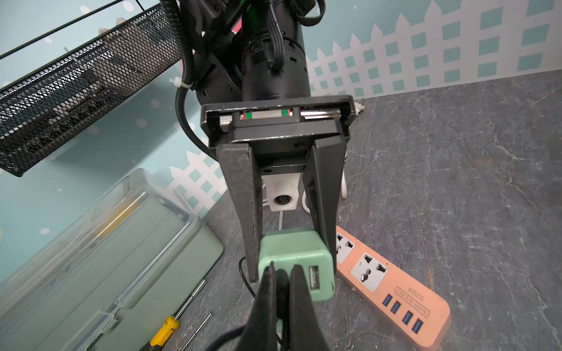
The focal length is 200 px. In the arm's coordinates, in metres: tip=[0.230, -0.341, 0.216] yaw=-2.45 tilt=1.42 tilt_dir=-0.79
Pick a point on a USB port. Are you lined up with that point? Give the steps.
USB port: at (314, 278)
Going straight down, the gripper lands: below the picture
Error right in the picture ≈ 0.009 m
Error up in the picture ≈ 0.005 m
Picture right, in the arm's axes = (cos(yaw), sin(yaw)) = (cos(-2.45), sin(-2.45)) = (-0.770, -0.638)
Picture up, in the arm's axes = (-sin(yaw), cos(yaw)) = (0.638, -0.770)
Move = error right × picture right + error up × picture up = 0.009 × (-0.770, -0.638) + 0.005 × (0.638, -0.770) = (-0.004, -0.010) m
New position = tip + move = (0.230, -0.341) + (-0.004, -0.010) = (0.226, -0.351) m
Distance to move = √((-0.004)² + (-0.010)²) = 0.011 m
Lined up (within 0.02 m)? 0.011 < 0.02, so yes
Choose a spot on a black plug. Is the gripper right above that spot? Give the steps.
Black plug: at (282, 284)
Going straight down, the gripper lands: below the picture
Error right in the picture ≈ 0.002 m
Error up in the picture ≈ -0.004 m
Picture right, in the arm's axes = (cos(yaw), sin(yaw)) = (cos(-2.45), sin(-2.45)) = (-0.770, -0.638)
Picture up, in the arm's axes = (-sin(yaw), cos(yaw)) = (0.638, -0.770)
Move = error right × picture right + error up × picture up = 0.002 × (-0.770, -0.638) + (-0.004) × (0.638, -0.770) = (-0.004, 0.002) m
New position = tip + move = (0.230, -0.341) + (-0.004, 0.002) = (0.226, -0.339) m
Distance to move = √((-0.004)² + 0.002²) = 0.004 m
Lined up (within 0.02 m)? 0.004 < 0.02, so yes
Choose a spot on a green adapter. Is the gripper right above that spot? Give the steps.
Green adapter: at (296, 247)
Going straight down, the gripper lands: below the picture
Error right in the picture ≈ 0.006 m
Error up in the picture ≈ 0.017 m
Picture right, in the arm's axes = (cos(yaw), sin(yaw)) = (cos(-2.45), sin(-2.45)) = (-0.770, -0.638)
Picture up, in the arm's axes = (-sin(yaw), cos(yaw)) = (0.638, -0.770)
Move = error right × picture right + error up × picture up = 0.006 × (-0.770, -0.638) + 0.017 × (0.638, -0.770) = (0.006, -0.017) m
New position = tip + move = (0.230, -0.341) + (0.006, -0.017) = (0.236, -0.358) m
Distance to move = √(0.006² + (-0.017)²) = 0.018 m
Lined up (within 0.02 m)? 0.018 < 0.02, so yes
